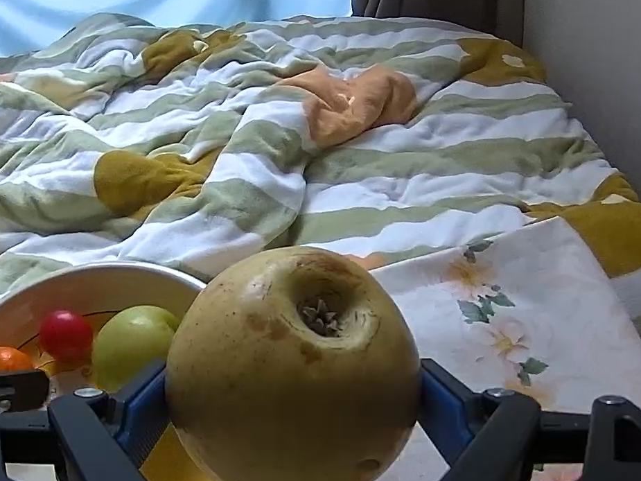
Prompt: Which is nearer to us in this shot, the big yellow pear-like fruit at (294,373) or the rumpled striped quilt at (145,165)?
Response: the big yellow pear-like fruit

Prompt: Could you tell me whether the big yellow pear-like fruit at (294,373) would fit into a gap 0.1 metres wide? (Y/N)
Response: Y

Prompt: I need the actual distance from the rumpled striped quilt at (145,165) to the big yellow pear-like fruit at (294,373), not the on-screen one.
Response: approximately 60.1 centimetres

